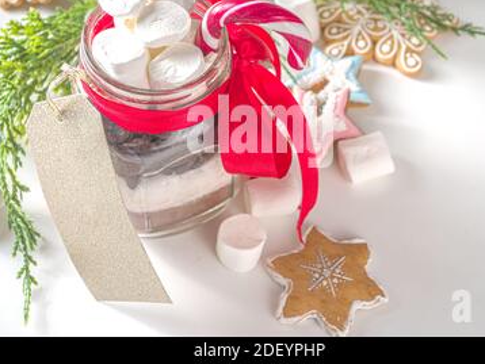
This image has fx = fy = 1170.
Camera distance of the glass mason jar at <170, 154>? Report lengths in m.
0.622 meters
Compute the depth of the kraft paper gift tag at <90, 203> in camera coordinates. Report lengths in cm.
60.8 centimeters
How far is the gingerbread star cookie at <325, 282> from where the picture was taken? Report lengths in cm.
66.4 centimeters
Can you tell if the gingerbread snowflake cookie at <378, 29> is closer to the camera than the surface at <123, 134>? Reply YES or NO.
NO
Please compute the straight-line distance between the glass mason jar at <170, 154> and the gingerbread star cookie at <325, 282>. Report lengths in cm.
11.9 centimeters
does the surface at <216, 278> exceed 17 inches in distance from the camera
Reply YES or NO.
YES
